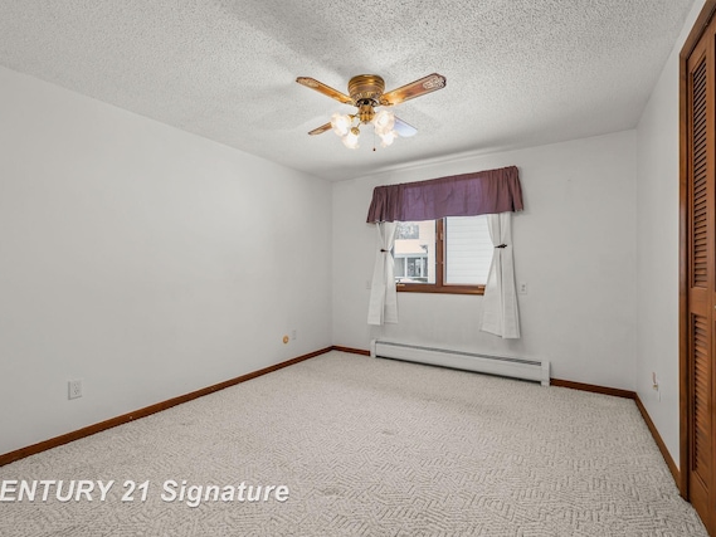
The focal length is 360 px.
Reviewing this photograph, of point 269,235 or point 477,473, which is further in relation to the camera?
point 269,235

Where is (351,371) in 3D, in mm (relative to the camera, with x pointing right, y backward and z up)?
(-78, -4109, -1184)

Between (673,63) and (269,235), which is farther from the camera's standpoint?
(269,235)

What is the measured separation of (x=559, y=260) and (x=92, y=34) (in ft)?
13.2

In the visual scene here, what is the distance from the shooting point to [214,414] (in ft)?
9.46

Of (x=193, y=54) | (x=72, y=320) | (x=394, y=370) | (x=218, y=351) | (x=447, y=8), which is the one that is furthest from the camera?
(x=394, y=370)

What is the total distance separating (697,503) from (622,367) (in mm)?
1819

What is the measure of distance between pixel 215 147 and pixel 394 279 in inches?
101

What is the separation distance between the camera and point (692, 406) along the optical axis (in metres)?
1.81

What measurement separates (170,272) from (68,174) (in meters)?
1.02

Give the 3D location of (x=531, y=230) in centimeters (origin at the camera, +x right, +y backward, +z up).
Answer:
(179, -378, 39)

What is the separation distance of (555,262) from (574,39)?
2201 millimetres

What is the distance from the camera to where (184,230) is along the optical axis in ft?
10.4

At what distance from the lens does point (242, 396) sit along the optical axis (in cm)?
328

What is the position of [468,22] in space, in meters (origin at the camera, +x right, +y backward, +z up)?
(0.55, -1.81, 1.23)

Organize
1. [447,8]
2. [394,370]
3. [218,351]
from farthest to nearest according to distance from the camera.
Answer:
[394,370] → [218,351] → [447,8]

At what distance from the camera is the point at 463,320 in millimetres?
4161

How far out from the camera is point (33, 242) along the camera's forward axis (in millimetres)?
2245

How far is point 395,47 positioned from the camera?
6.52 ft

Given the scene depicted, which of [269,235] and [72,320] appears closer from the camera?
[72,320]

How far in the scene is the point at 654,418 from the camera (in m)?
2.53

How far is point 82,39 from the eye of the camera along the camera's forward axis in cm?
190

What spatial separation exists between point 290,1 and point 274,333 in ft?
10.7
